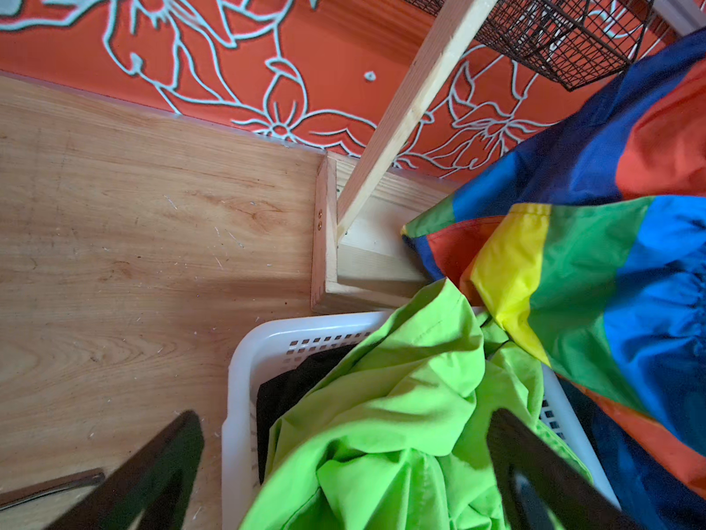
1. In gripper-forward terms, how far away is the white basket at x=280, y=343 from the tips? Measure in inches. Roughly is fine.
5in
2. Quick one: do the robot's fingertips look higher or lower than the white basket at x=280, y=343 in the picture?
lower
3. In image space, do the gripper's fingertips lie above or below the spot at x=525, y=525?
above
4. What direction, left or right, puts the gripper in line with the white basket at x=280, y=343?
left
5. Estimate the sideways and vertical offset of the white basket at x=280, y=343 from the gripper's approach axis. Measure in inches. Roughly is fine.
left 2in, then down 3in
